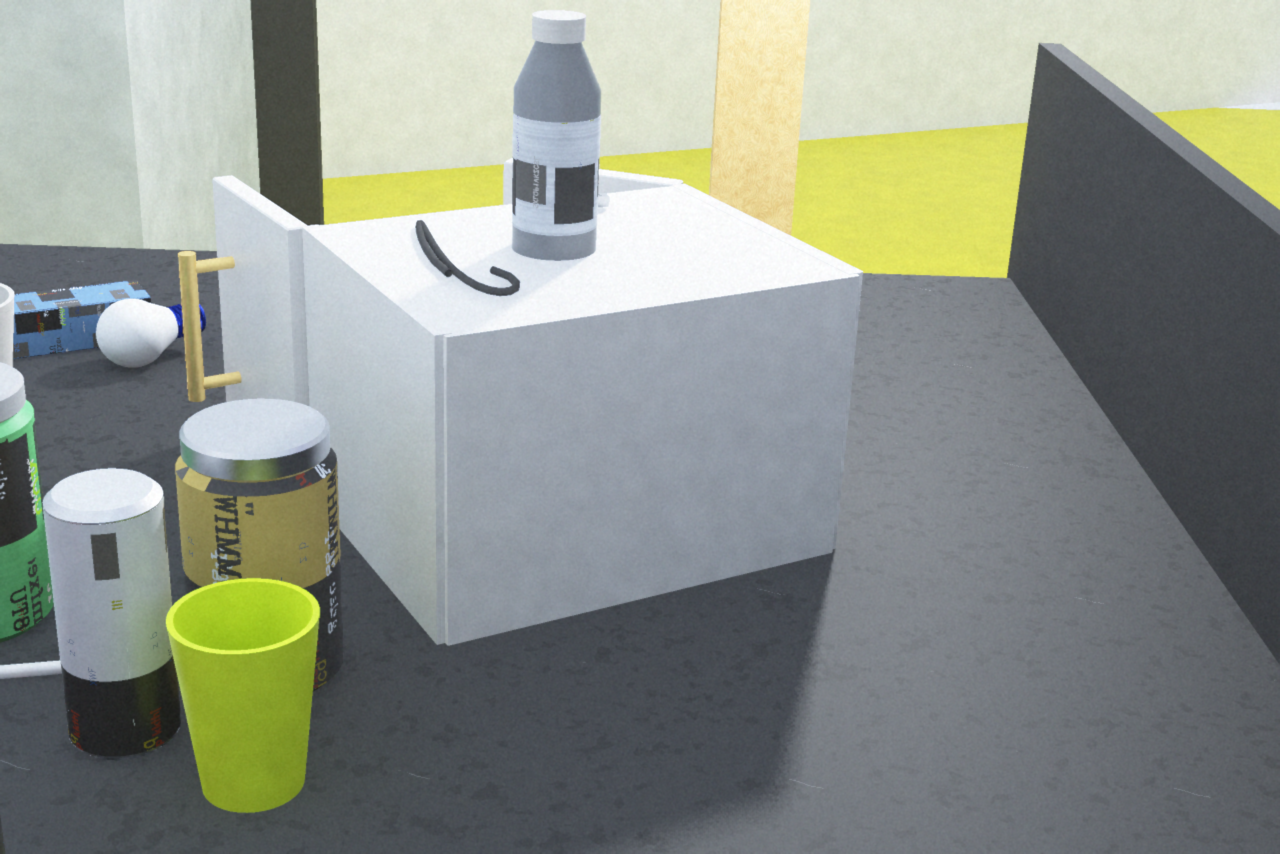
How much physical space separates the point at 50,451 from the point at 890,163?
369.7 cm

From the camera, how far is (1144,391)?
1169 millimetres

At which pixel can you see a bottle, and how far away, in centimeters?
(556, 143), 93.3 centimeters

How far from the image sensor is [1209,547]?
3.410 ft

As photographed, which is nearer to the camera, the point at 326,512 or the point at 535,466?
the point at 326,512

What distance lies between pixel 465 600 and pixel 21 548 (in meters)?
0.235

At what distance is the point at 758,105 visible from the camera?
1985 mm

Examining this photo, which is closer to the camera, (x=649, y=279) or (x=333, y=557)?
(x=333, y=557)

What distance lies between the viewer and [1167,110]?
210.13 inches

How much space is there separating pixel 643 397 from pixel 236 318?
33.3 cm

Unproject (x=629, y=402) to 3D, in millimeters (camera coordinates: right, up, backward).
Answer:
(-6, 13, -912)

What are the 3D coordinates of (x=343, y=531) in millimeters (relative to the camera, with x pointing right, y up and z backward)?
(-183, -64, -1027)

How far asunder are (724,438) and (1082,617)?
23.4 cm

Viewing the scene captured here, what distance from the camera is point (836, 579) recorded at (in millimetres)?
1000

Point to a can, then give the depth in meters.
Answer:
(113,612), 0.767 meters

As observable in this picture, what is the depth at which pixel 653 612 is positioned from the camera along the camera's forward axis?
0.955m

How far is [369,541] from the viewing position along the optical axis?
0.986m

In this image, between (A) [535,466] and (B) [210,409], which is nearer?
(B) [210,409]

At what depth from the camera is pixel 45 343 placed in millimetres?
1272
